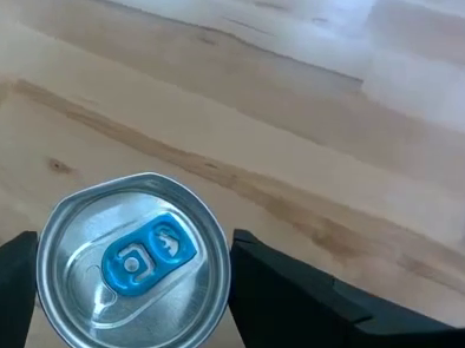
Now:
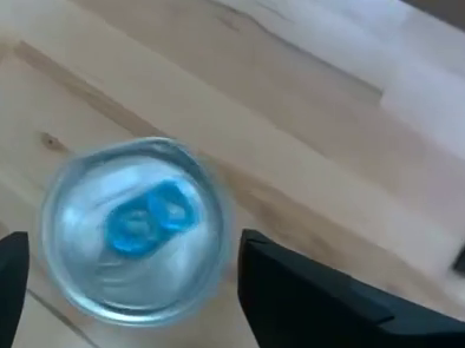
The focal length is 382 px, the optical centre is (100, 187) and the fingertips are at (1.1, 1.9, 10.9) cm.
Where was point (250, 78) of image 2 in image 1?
[238, 85]
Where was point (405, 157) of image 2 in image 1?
[398, 137]
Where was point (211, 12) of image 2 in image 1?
[190, 33]
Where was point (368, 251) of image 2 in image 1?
[381, 229]
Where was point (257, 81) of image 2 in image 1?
[245, 87]
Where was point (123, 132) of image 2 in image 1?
[127, 149]
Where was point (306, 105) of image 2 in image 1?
[294, 102]
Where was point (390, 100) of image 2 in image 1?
[370, 88]
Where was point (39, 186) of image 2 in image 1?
[49, 208]
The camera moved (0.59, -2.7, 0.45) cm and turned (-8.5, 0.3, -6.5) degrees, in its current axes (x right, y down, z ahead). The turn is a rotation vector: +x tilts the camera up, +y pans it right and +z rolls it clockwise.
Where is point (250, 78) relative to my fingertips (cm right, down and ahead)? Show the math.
Match in image 1: (238, 85)
Lens distortion: small
Corrected for the turn = (238, 85) rotated by (8.5, -0.3, 6.5) degrees = (257, 39)
Disparity in y = 39 − 78 = -39 px
Pixels from centre = 39 − 187 = -148 px
Depth = (focal length × move down − pixels from centre × move ahead) / disparity = (382 × (-2.7) − (-148) × 0.45) / (-39) = (-1031.4 − (-66.6)) / (-39) = -964.8 / (-39) = 24.7 cm
Right of the camera = (x − centre x) × depth / focal length = (250 − 100) × 24.7 / 382 = 9.7 cm
Down from the camera = (y − centre y) × depth / focal length = (78 − 187) × 24.7 / 382 = -7.0 cm
From the fingertips = (right, down, depth) − fingertips = (9.7, -7.0, 24.7) − (1.1, 1.9, 10.9) = (8.6, -8.9, 13.8) cm
Between the fingers? no
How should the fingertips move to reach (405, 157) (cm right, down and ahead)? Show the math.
Match in image 1: (398, 137)
Lens distortion: small
Corrected for the turn = (398, 137) rotated by (8.5, -0.3, 6.5) degrees = (409, 113)
Disparity in y = 113 − 157 = -44 px
Pixels from centre = 113 − 187 = -74 px
Depth = (focal length × move down − pixels from centre × move ahead) / disparity = (382 × (-2.7) − (-74) × 0.45) / (-44) = (-1031.4 − (-33.3)) / (-44) = -998.1 / (-44) = 22.7 cm
Right of the camera ≈ 18.4 cm
Down from the camera ≈ -1.8 cm
From the fingertips = (right, down, depth) − fingertips = (18.4, -1.8, 22.7) − (1.1, 1.9, 10.9) = (17.3, -3.7, 11.8) cm
Between the fingers? no
